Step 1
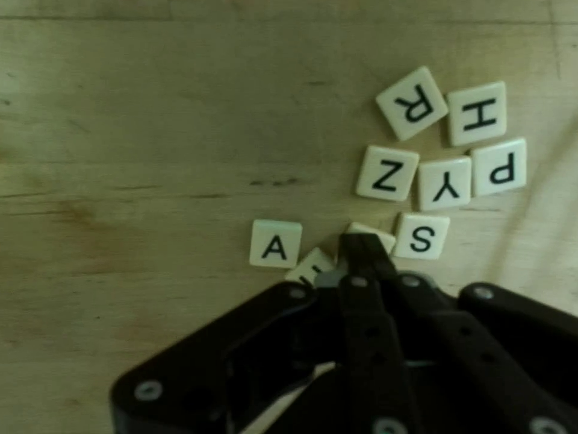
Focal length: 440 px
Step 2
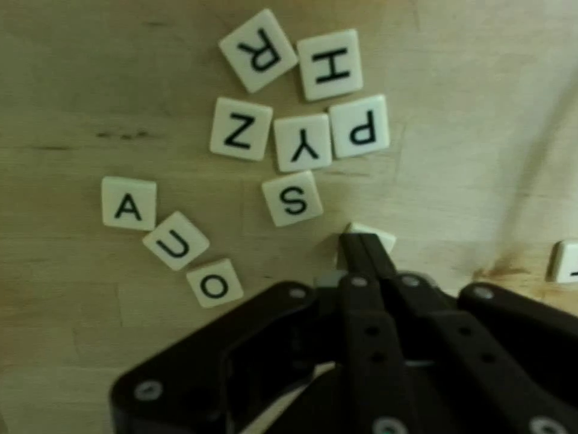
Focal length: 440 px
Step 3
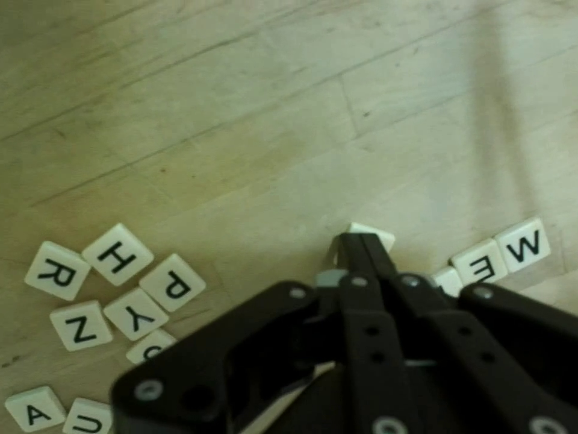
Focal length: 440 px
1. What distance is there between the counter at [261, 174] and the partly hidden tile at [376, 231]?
about 2.0 inches
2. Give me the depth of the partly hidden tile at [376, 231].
about 6.9 inches
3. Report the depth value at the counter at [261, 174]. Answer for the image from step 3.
about 6.3 inches
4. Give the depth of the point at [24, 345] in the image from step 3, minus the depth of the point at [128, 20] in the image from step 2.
1.6 inches
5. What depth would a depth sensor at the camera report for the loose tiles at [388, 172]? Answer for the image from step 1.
about 6.3 inches
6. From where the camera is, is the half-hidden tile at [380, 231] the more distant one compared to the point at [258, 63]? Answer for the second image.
yes
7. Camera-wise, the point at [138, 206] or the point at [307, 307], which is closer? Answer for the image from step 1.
the point at [307, 307]
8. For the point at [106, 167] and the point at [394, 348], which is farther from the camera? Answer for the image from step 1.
the point at [106, 167]
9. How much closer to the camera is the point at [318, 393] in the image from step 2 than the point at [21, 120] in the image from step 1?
2.4 inches
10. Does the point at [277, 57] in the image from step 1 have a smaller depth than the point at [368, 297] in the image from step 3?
no
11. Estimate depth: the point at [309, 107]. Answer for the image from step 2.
about 5.9 inches
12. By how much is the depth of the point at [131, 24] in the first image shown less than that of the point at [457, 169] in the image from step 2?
1.1 inches
